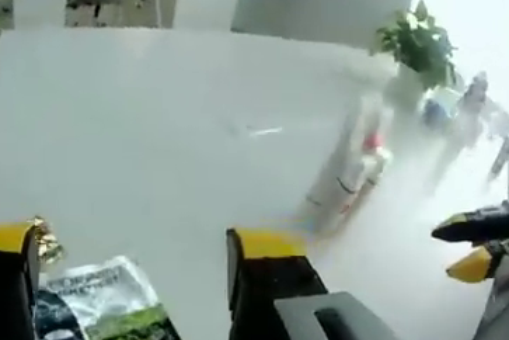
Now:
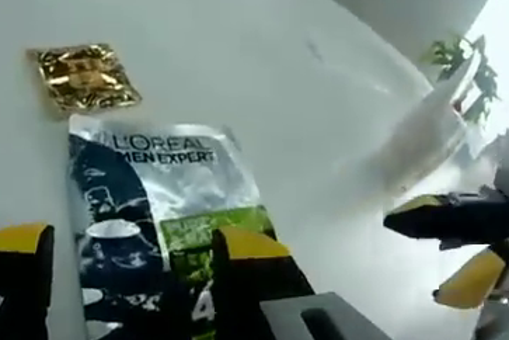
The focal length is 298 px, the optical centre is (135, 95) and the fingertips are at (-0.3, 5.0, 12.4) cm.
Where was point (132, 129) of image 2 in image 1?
[61, 275]
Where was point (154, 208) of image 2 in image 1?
[80, 320]
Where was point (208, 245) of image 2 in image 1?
[116, 335]
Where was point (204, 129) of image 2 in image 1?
[110, 263]
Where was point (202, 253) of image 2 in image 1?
out of view
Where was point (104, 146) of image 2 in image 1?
[45, 290]
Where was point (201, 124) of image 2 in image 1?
[109, 259]
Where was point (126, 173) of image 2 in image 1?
[60, 303]
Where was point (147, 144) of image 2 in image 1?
[72, 282]
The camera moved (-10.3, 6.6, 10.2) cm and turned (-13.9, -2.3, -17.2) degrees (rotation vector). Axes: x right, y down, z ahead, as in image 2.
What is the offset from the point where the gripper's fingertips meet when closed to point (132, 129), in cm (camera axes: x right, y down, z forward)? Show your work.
In image 1: (61, 275)
Lens distortion: too large to triangulate
Estimated depth ≈ 19.0 cm
Right of the camera = (x - centre x) * depth / focal length = (132 - 135) * 19.0 / 298 = -0.2 cm
Down from the camera = (y - centre y) * depth / focal length = (129 - 95) * 19.0 / 298 = 2.2 cm
Offset = (right, down, depth) - fingertips = (-0.2, 2.2, 19.0) - (-0.3, 5.0, 12.4) = (0.1, -2.8, 6.6) cm
Between the fingers? no
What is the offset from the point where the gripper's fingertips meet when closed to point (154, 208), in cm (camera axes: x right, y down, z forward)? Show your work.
In image 1: (80, 320)
Lens distortion: too large to triangulate
Estimated depth ≈ 15.6 cm
Right of the camera ≈ 1.1 cm
Down from the camera ≈ 6.2 cm
Offset = (right, down, depth) - fingertips = (1.1, 6.2, 15.6) - (-0.3, 5.0, 12.4) = (1.4, 1.2, 3.2) cm
Between the fingers? no
